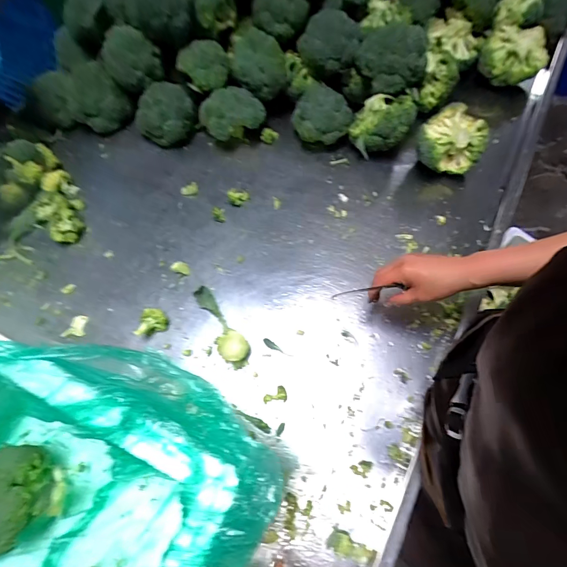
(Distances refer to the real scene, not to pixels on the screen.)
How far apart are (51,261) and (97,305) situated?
0.14 meters

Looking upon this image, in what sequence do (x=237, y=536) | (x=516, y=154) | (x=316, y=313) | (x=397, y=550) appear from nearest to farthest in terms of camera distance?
(x=237, y=536) → (x=397, y=550) → (x=316, y=313) → (x=516, y=154)

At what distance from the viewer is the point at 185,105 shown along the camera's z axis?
735mm

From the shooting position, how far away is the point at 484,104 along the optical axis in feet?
2.70

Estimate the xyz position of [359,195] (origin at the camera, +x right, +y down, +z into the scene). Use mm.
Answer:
(154, -180, 708)

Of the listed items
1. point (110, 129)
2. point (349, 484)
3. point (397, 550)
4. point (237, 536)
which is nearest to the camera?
point (237, 536)

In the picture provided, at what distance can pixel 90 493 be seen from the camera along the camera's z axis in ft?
1.65

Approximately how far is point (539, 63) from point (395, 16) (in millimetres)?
329

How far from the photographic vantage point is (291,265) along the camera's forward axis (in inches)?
26.16

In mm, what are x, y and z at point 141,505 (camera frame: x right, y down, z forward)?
(-204, 318, 499)

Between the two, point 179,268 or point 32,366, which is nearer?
point 32,366

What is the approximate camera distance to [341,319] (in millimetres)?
616

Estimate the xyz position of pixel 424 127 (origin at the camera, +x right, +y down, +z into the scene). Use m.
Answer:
(0.273, -0.303, 0.676)

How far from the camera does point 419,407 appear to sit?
560 millimetres

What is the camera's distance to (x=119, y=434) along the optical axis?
1.058 feet

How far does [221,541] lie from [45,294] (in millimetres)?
576

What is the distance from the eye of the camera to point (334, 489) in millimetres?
525

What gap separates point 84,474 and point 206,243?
425 mm

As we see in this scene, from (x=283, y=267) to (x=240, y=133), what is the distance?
327mm

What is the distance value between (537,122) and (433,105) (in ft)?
0.68

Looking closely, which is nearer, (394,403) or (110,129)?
(394,403)

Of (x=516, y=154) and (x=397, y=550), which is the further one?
(x=516, y=154)

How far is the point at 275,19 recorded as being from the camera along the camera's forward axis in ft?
2.15
